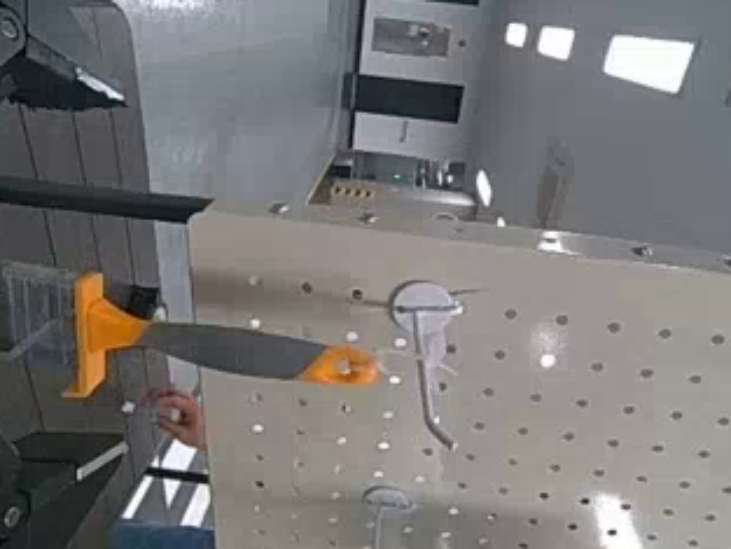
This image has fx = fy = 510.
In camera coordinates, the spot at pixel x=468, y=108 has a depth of 692.2 cm.
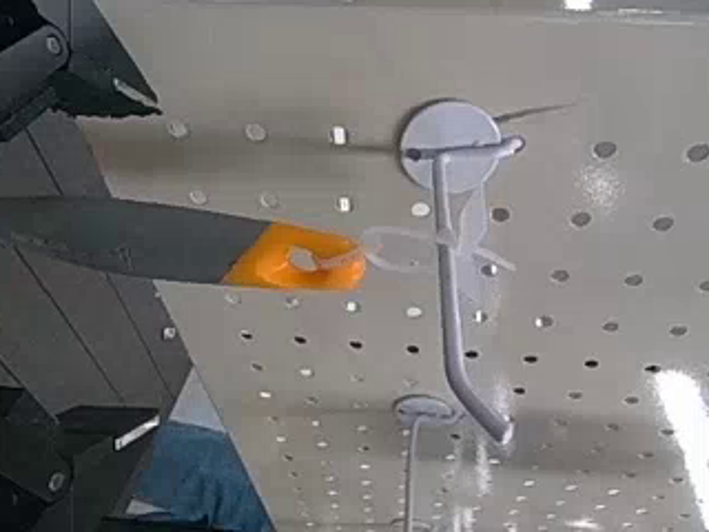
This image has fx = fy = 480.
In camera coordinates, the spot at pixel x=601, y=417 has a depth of 25.8 cm.
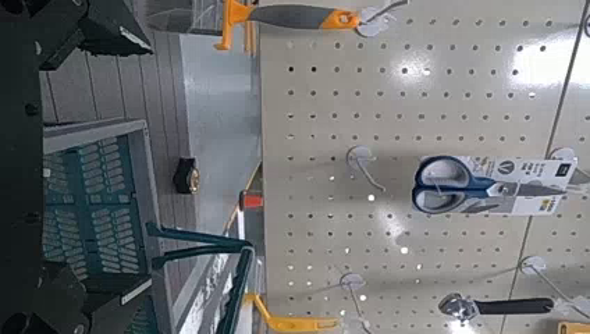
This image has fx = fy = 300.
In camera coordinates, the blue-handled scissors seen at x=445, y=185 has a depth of 33.7 cm.
